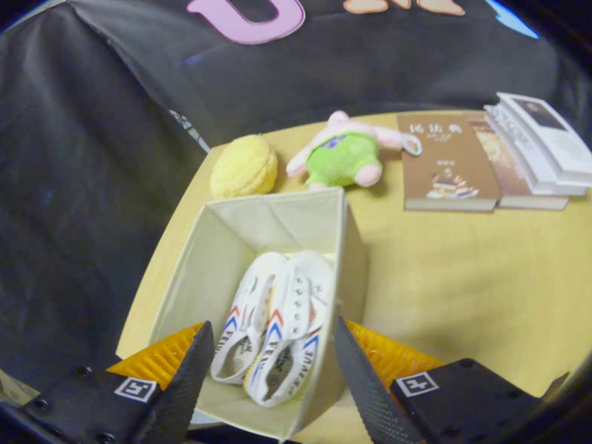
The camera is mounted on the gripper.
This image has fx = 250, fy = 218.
The estimated depth of the open storage box @ [211, 253] from the camera is 33 cm.
The picture puts the surface at [377, 326] at a depth of 31 cm.
The desk @ [467, 283] sits 29 cm from the camera.
The depth of the surface at [433, 124] is 44 cm.
The surface at [133, 260] lies at roughly 65 cm from the camera.
The surface at [231, 143] lies at roughly 58 cm from the camera.
